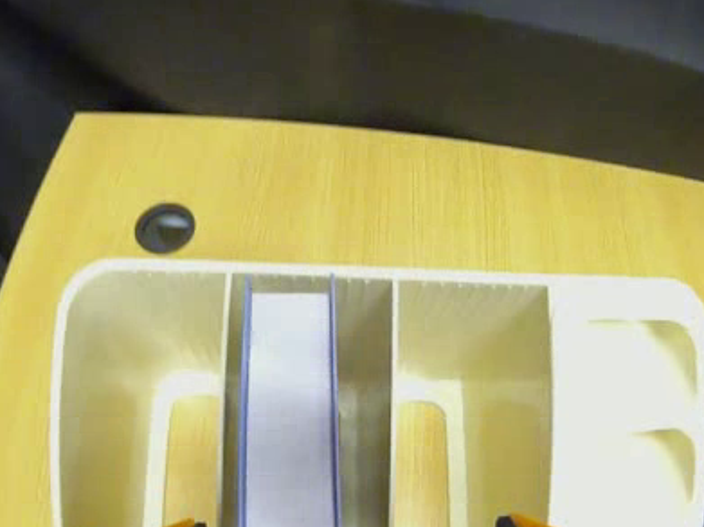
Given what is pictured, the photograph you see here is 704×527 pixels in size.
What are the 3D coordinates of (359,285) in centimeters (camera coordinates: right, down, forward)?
(0.3, 1.2, 26.9)

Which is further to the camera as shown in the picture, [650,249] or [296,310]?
[650,249]

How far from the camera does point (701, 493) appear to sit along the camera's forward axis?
0.781 ft

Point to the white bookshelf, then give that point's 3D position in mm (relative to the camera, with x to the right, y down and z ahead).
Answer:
(116, 360), at (-138, 63, 309)

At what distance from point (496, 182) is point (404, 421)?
0.276 meters

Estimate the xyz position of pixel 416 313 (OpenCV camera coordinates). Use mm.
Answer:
(35, 30, 301)

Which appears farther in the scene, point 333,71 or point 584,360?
point 333,71

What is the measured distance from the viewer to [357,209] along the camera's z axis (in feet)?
1.636

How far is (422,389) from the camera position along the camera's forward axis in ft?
1.367

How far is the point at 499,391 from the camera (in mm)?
335

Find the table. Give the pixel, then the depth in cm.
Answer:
(368, 180), 51.8 cm

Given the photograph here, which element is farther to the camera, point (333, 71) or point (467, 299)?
point (333, 71)

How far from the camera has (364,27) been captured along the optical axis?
432mm

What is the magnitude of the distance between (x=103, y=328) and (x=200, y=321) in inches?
2.27

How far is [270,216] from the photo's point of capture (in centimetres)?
48.4

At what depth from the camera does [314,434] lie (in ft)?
0.578

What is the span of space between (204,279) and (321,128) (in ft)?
1.046

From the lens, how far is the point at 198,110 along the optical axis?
1.754ft

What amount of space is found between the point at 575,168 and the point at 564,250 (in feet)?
0.403
